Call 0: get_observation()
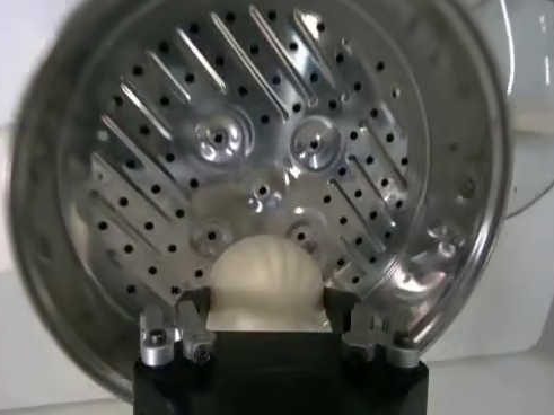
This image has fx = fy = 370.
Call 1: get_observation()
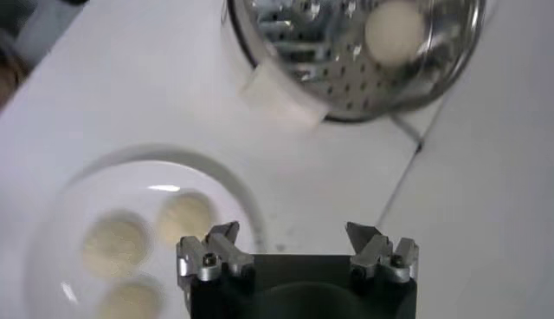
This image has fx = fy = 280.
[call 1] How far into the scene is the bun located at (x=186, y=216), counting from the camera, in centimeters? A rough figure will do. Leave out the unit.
40

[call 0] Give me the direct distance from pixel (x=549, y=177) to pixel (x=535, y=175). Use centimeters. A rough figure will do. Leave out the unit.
3

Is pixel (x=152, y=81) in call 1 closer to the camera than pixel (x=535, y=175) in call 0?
Yes

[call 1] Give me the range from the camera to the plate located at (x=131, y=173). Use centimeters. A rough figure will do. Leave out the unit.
39

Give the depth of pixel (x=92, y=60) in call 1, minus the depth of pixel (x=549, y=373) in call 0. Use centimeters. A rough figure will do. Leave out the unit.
-20

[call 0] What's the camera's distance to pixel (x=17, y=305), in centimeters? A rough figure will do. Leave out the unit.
37

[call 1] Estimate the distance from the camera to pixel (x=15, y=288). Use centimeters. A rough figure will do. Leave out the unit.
35

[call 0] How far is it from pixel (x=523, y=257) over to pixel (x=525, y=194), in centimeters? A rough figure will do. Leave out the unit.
10

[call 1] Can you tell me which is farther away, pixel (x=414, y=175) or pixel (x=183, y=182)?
pixel (x=414, y=175)

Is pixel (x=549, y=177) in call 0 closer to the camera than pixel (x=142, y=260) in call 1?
No

